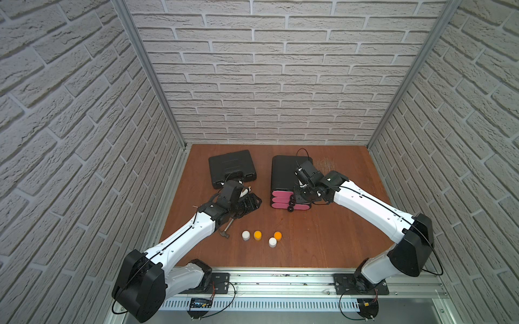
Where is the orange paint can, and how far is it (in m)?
(277, 235), 0.856 m
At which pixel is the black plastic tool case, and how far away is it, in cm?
(241, 162), 107.6 cm
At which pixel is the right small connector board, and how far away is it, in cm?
(368, 307), 72.5 cm
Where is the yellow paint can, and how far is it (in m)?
(257, 235), 0.845 m
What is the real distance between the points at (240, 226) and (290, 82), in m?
0.73
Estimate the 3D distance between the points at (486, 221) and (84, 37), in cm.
132.5
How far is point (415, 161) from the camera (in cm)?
88.8
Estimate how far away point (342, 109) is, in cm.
107.4
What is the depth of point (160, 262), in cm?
42.3
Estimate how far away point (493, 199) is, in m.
0.58
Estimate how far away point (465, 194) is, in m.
0.66
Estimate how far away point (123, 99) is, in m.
0.74
